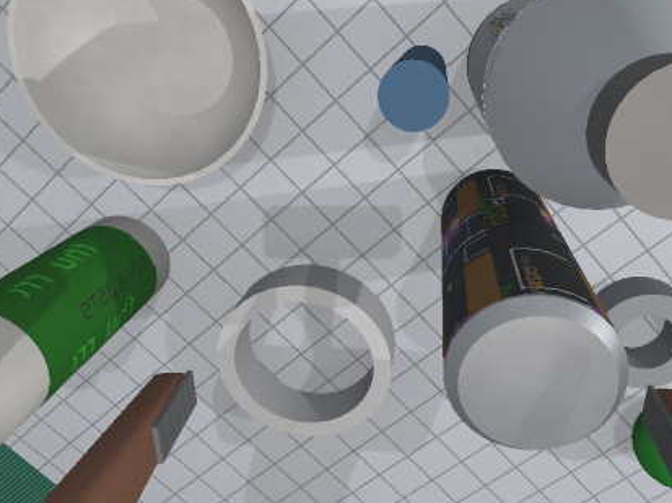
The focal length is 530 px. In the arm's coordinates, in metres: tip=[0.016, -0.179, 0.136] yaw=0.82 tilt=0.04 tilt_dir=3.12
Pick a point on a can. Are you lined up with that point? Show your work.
Can: pixel (521, 321)
Spot straight below the gripper: (429, 164)
Offset right in the picture ≈ 0.027 m
Offset up in the picture ≈ -0.007 m
Picture right, in the arm's axes = (cos(yaw), sin(yaw)) = (cos(0.82), sin(0.82)) = (0.682, 0.731)
Picture up, in the arm's axes = (-sin(yaw), cos(yaw)) = (-0.731, 0.682)
Move = offset right × picture right + offset up × picture up = 0.027 × (0.682, 0.731) + (-0.007) × (-0.731, 0.682) = (0.024, 0.015) m
Target = tip + move = (0.016, -0.179) + (0.024, 0.015) = (0.040, -0.164) m
Length of the move = √(0.024² + 0.015²) = 0.028 m
Lined up (within 0.02 m)? 0.028 ≥ 0.02, so no
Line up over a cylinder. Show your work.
Cylinder: pixel (415, 90)
Spot straight below the gripper: (429, 164)
Offset right in the picture ≈ -0.005 m
Offset up in the picture ≈ 0.049 m
Picture right, in the arm's axes = (cos(yaw), sin(yaw)) = (cos(0.82), sin(0.82)) = (0.682, 0.731)
Picture up, in the arm's axes = (-sin(yaw), cos(yaw)) = (-0.731, 0.682)
Move = offset right × picture right + offset up × picture up = -0.005 × (0.682, 0.731) + 0.049 × (-0.731, 0.682) = (-0.039, 0.030) m
Target = tip + move = (0.016, -0.179) + (-0.039, 0.030) = (-0.023, -0.149) m
Length of the move = √((-0.039)² + 0.030²) = 0.049 m
Lined up before the move (within 0.02 m)? 0.049 ≥ 0.02, so no
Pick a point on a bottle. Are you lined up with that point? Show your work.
Bottle: pixel (641, 118)
Spot straight below the gripper: (429, 164)
Offset right in the picture ≈ 0.039 m
Offset up in the picture ≈ 0.055 m
Picture right, in the arm's axes = (cos(yaw), sin(yaw)) = (cos(0.82), sin(0.82)) = (0.682, 0.731)
Picture up, in the arm's axes = (-sin(yaw), cos(yaw)) = (-0.731, 0.682)
Move = offset right × picture right + offset up × picture up = 0.039 × (0.682, 0.731) + 0.055 × (-0.731, 0.682) = (-0.014, 0.066) m
Target = tip + move = (0.016, -0.179) + (-0.014, 0.066) = (0.002, -0.113) m
Length of the move = √((-0.014)² + 0.066²) = 0.067 m
Lined up (within 0.02 m)? 0.067 ≥ 0.02, so no
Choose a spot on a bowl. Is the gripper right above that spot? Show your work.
Bowl: pixel (137, 49)
Spot straight below the gripper: (429, 164)
Offset right in the picture ≈ -0.145 m
Offset up in the picture ≈ 0.056 m
Picture right, in the arm's axes = (cos(yaw), sin(yaw)) = (cos(0.82), sin(0.82)) = (0.682, 0.731)
Picture up, in the arm's axes = (-sin(yaw), cos(yaw)) = (-0.731, 0.682)
Move = offset right × picture right + offset up × picture up = -0.145 × (0.682, 0.731) + 0.056 × (-0.731, 0.682) = (-0.140, -0.068) m
Target = tip + move = (0.016, -0.179) + (-0.140, -0.068) = (-0.124, -0.247) m
Length of the move = √((-0.140)² + (-0.068)²) = 0.156 m
Lined up (within 0.02 m)? 0.156 ≥ 0.02, so no
